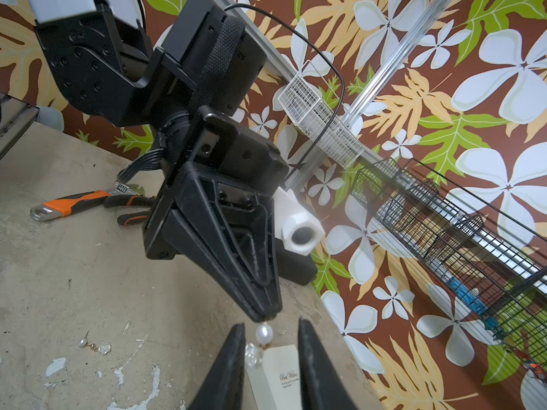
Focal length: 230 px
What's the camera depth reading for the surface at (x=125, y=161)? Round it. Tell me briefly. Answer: The surface at (x=125, y=161) sits about 55 centimeters away.
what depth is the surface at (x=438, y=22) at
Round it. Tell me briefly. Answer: About 70 centimeters from the camera.
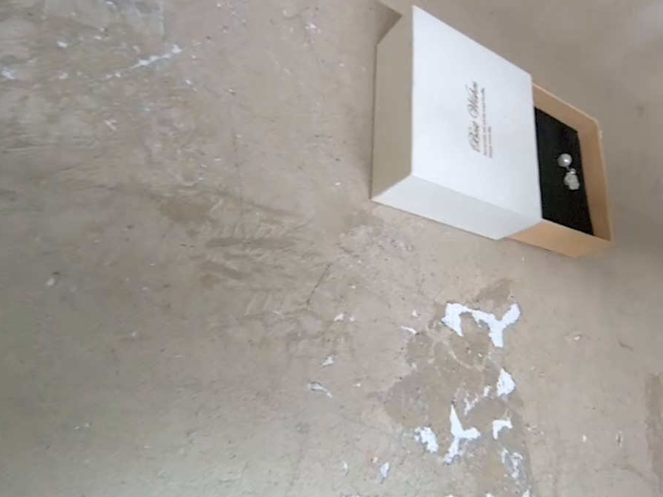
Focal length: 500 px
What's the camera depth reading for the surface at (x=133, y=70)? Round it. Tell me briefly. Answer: The surface at (x=133, y=70) sits about 22 centimeters away.
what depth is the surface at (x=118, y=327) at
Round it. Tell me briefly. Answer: About 19 centimeters from the camera.
